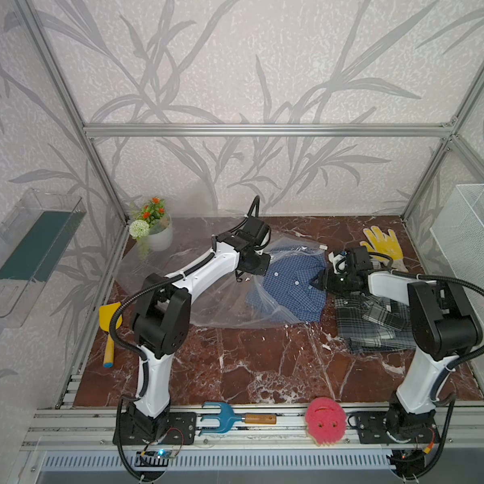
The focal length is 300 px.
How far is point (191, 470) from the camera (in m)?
0.700
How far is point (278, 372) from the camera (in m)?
0.841
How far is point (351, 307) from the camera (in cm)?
93.6
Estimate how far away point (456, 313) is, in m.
0.538
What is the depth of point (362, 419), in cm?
75.7
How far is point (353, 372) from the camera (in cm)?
84.2
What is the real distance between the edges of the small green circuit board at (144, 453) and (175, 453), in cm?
7.5
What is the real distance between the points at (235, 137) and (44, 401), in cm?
96.4
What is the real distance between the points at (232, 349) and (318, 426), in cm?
30.2
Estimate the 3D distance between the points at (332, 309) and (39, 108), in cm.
102.5
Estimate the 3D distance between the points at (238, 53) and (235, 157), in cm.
33.3
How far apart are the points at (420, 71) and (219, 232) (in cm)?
82.4
